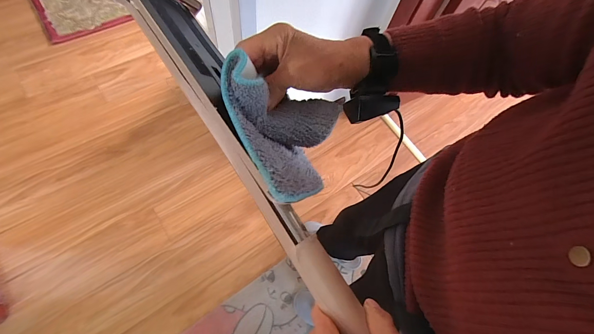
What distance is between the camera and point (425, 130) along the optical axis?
4.976ft

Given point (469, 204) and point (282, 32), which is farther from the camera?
point (282, 32)

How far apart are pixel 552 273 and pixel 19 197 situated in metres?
1.49

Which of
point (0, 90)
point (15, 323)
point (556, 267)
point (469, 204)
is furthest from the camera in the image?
point (0, 90)

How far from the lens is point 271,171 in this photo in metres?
0.26

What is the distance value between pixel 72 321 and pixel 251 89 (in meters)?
1.17

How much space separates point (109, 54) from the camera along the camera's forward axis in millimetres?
1299

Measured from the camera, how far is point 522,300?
17.9cm

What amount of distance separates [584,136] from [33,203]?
58.36 inches

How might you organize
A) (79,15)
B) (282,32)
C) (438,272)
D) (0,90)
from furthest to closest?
(79,15)
(0,90)
(282,32)
(438,272)

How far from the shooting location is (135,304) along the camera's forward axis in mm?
1043

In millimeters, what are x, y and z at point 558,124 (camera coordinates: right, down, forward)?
(186, -30, 203)

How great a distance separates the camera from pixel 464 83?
0.36m

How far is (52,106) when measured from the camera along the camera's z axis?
120.0 centimetres

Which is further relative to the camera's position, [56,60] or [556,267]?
[56,60]

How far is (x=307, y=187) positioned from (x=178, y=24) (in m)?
0.26

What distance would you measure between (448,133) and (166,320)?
1531mm

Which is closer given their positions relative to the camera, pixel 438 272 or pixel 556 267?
pixel 556 267

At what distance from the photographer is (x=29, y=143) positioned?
1.15 m

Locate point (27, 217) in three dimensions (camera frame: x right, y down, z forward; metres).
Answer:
(-0.997, 0.185, 1.059)

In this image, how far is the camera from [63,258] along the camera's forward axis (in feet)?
3.42

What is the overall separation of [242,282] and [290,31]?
1072 mm

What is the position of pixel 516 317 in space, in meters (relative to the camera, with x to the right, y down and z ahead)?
(0.139, 0.095, 0.181)
